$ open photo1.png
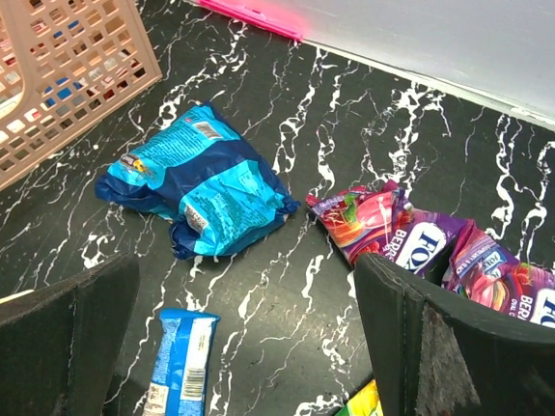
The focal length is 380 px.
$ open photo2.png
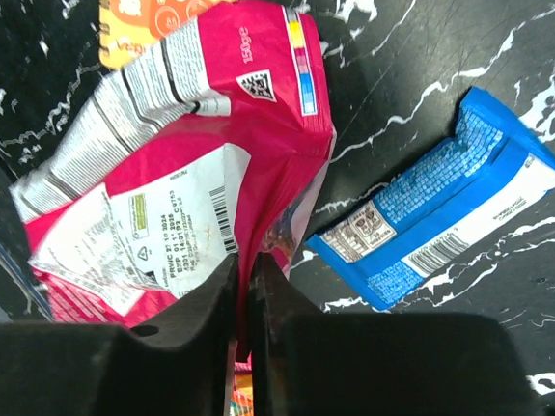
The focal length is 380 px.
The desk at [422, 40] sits 187 mm from the camera.
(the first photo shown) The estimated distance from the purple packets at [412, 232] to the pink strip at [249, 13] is 373 mm.
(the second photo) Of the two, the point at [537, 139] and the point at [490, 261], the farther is the point at [490, 261].
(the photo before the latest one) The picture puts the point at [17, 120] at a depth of 405 mm.
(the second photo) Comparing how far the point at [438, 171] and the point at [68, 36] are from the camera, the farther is the point at [68, 36].
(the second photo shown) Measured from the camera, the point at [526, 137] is 182 mm away.
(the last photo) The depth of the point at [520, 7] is 173 mm.
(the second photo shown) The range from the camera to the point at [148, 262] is 171 mm.
